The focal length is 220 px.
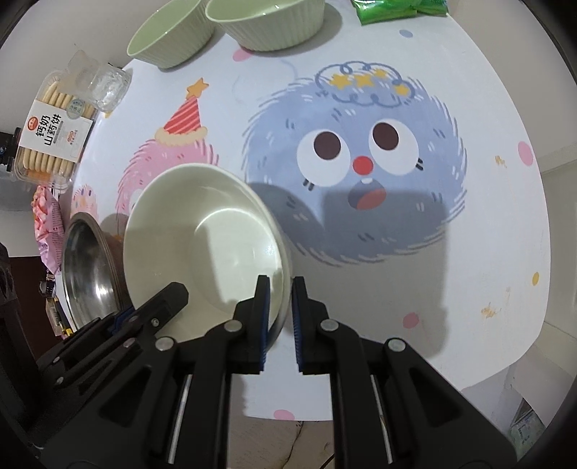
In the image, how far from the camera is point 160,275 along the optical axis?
0.140 metres

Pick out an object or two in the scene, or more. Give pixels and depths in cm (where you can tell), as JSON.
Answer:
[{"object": "pink wrapper", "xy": [49, 219]}, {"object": "blue fuzzy creature", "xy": [357, 162], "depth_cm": 14.6}]

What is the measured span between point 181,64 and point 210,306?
0.278 m

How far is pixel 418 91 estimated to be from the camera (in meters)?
0.130

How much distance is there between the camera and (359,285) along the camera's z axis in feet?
0.472

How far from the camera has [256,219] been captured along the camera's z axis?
0.470 ft

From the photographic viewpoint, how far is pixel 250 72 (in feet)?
0.567

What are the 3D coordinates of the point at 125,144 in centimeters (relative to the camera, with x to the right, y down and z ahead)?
(-20.0, -10.8, 22.3)

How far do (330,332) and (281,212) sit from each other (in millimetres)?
102

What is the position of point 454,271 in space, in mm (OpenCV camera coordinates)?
(129, 32, 123)

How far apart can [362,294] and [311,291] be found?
0.037 meters

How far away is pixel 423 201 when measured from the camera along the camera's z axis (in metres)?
0.132

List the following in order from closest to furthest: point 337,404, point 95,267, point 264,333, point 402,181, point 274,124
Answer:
point 337,404
point 264,333
point 402,181
point 274,124
point 95,267

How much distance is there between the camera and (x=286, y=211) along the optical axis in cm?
16.0

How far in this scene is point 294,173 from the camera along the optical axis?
15.9 centimetres

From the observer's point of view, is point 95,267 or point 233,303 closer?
point 233,303

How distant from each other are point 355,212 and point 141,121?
0.265 metres

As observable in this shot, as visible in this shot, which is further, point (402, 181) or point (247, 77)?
point (247, 77)
